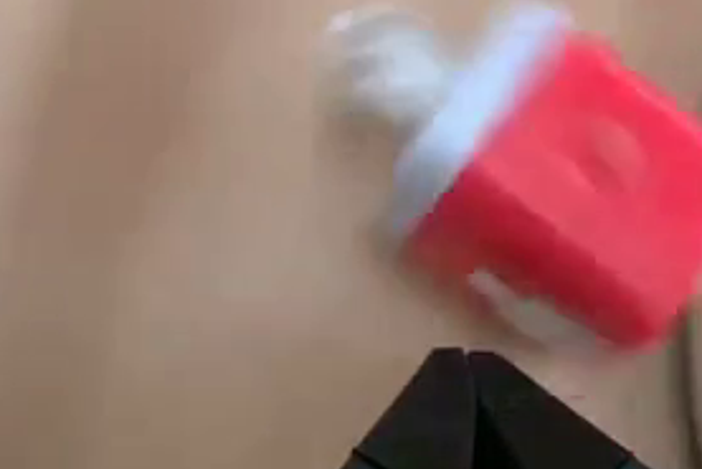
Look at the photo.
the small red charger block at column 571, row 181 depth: 9.6 cm
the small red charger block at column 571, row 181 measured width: 3.7 cm
